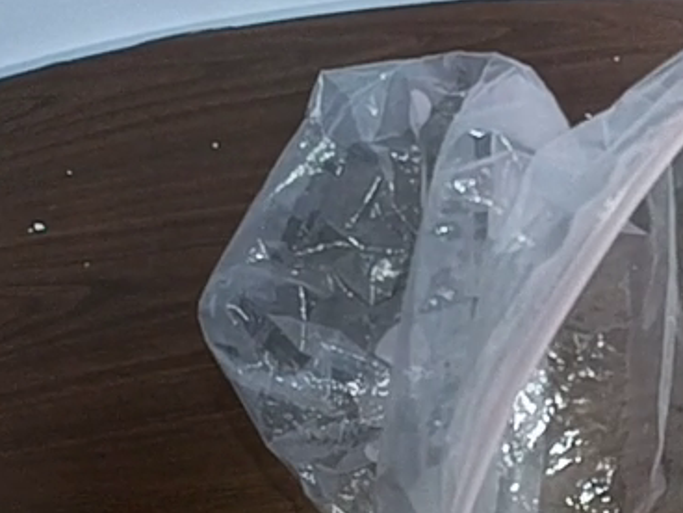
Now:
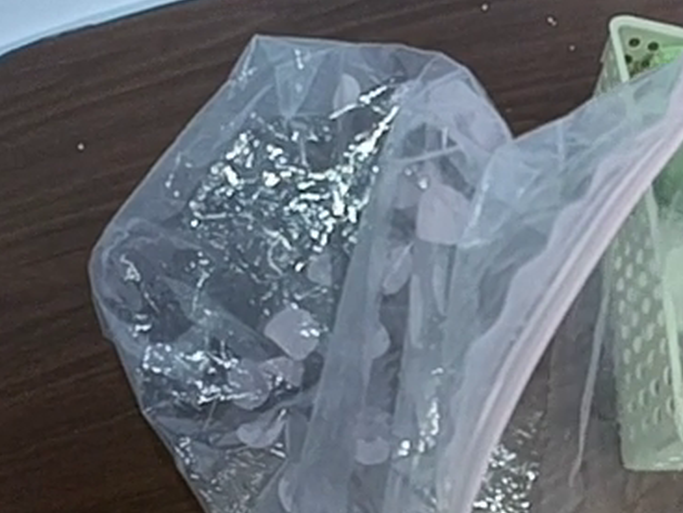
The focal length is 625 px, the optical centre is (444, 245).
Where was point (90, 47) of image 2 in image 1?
[229, 48]
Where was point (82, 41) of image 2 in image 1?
[222, 42]
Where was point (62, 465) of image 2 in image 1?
[165, 450]
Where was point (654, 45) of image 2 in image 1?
out of view
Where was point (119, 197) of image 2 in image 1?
[251, 200]
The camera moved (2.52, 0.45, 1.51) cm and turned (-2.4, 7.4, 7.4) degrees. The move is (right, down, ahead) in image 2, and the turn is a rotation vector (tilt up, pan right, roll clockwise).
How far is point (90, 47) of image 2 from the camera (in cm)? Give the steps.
Match in image 1: (229, 48)
Lens distortion: too large to triangulate
Depth ≈ 41.9 cm
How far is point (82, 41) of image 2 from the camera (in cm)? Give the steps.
Match in image 1: (222, 42)
Lens distortion: too large to triangulate
Depth ≈ 42.2 cm
